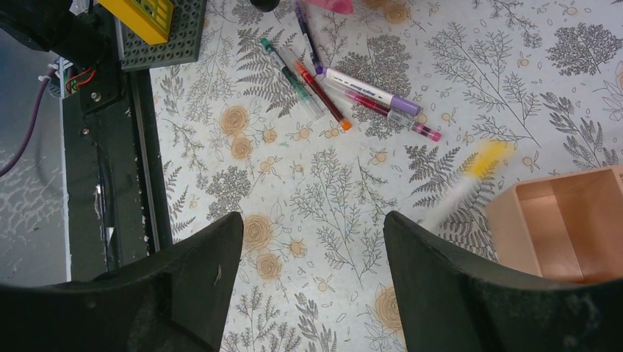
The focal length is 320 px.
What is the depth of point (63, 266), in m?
0.421
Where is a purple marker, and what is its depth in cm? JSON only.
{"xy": [401, 104], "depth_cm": 34.3}
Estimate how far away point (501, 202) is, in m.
0.253
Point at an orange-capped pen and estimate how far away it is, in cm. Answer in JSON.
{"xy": [308, 77], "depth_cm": 38.3}
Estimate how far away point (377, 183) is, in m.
0.339
